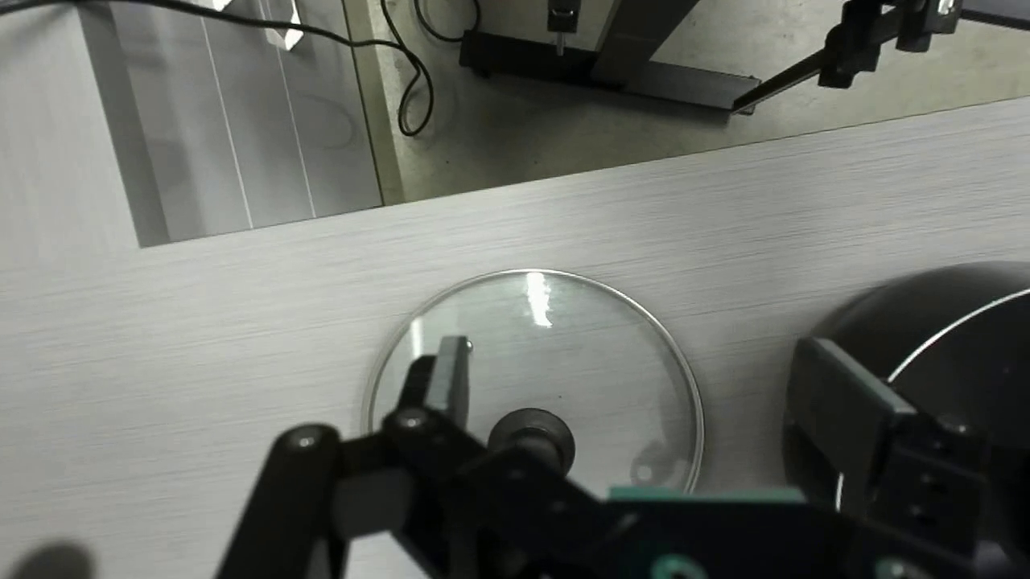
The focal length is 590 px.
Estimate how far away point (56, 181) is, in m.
0.443
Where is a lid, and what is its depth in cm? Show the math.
Pixel: (577, 356)
Opposite edges: (396, 333), (703, 417)
Apparent size = √((703 - 396)² + (417 - 333)²) = 318 px
Physical size ≈ 23.1 cm
Distance = focal length × physical size / apparent size = 590 × 23.1 / 318 = 42.9 cm
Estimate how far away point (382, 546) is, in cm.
46.9
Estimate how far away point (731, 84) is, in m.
1.184
